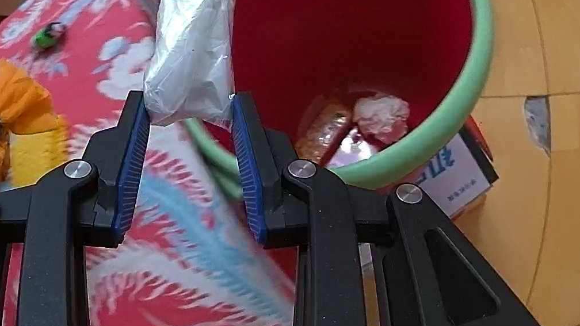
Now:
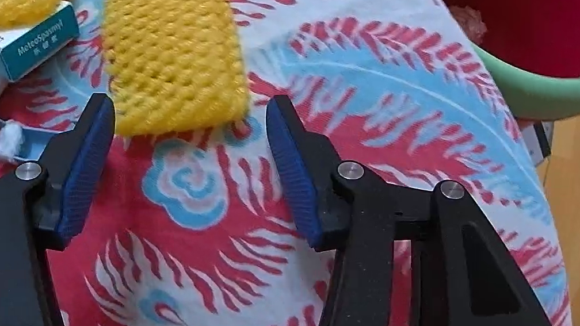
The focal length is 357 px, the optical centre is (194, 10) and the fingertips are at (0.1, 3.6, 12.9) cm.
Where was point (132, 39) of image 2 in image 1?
[15, 179]
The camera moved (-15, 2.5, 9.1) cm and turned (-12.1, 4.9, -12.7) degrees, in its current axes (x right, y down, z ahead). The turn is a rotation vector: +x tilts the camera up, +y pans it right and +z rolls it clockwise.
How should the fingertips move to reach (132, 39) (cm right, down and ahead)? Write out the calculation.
Same point in image 1: (15, 179)
Lens distortion: too large to triangulate
Estimated depth ≈ 15.1 cm
Right of the camera = (x - centre x) * depth / focal length = (132 - 194) * 15.1 / 357 = -2.6 cm
Down from the camera = (y - centre y) * depth / focal length = (39 - 10) * 15.1 / 357 = 1.2 cm
Offset = (right, down, depth) - fingertips = (-2.6, 1.2, 15.1) - (0.1, 3.6, 12.9) = (-2.7, -2.4, 2.2) cm
Between the fingers? no
